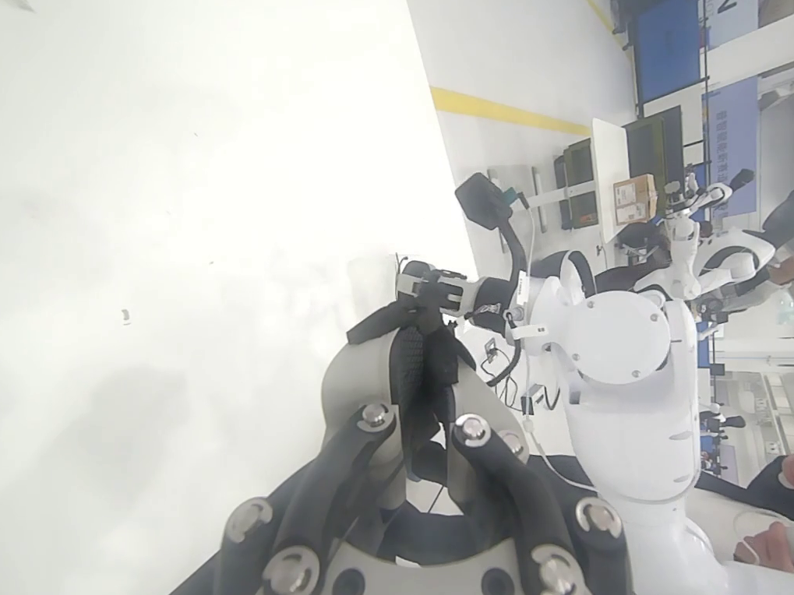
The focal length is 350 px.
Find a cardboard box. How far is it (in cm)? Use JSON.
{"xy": [636, 198], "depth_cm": 196.4}
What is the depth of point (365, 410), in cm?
9.5
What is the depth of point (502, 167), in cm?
223.9
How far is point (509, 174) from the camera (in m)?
2.320
